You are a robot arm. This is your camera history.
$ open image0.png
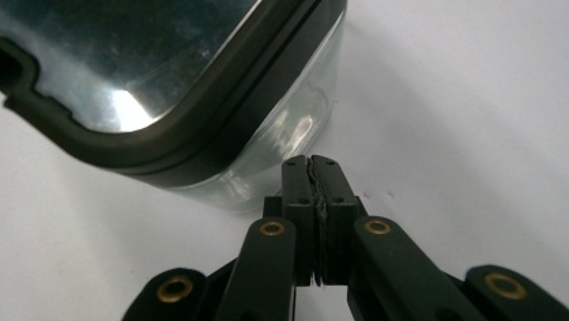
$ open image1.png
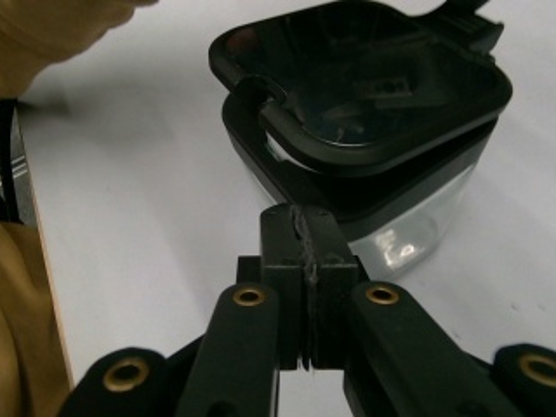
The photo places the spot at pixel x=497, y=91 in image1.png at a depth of 11.7 centimetres.
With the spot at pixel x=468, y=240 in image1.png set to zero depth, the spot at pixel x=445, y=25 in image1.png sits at -4.5 centimetres.
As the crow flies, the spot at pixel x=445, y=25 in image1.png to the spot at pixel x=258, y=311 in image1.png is 12.6 centimetres.
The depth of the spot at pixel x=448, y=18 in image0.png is 14.4 centimetres.
